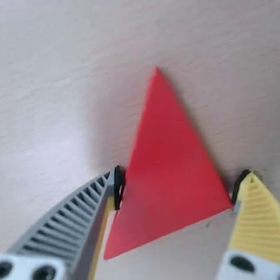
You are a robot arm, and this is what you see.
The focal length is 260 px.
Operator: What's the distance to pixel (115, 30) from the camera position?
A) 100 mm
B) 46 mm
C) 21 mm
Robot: A
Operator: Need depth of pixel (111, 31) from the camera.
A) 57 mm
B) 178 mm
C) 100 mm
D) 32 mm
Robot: C
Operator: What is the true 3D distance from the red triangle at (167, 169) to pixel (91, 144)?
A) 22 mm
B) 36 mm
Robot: B
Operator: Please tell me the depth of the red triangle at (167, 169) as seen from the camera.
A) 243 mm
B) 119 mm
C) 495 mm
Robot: B
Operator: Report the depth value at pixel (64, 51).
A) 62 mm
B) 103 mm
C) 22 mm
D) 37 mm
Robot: B
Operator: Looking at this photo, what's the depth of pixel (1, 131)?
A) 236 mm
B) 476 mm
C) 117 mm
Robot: C
